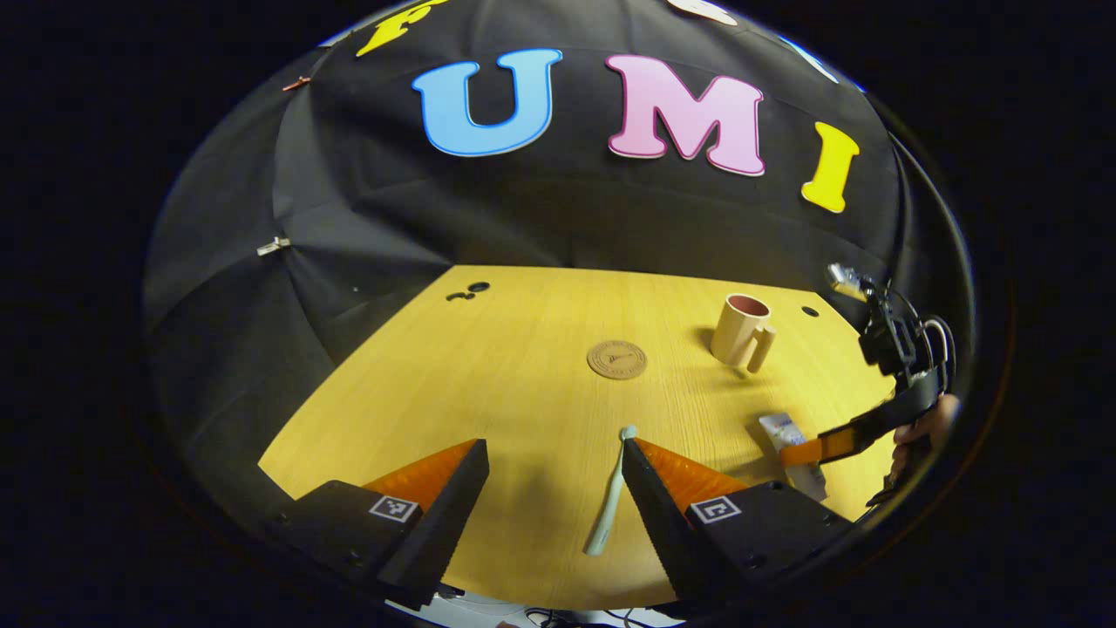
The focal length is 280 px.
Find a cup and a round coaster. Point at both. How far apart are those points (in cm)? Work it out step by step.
Cup: pixel (741, 331), depth ≈ 33.8 cm
Round coaster: pixel (616, 358), depth ≈ 39.5 cm
Gap in the image plane ≈ 18.4 cm
Depth gap = 39.5 − 33.8 = 5.7 cm
Straight-line distance = √(gap in the image plane² + depth gap²) = √(18.4² + 5.7²) = 19.3 cm
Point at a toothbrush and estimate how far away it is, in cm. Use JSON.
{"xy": [610, 493], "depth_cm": 21.3}
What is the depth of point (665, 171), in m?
0.48
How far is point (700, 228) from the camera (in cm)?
56.5
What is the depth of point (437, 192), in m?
0.55
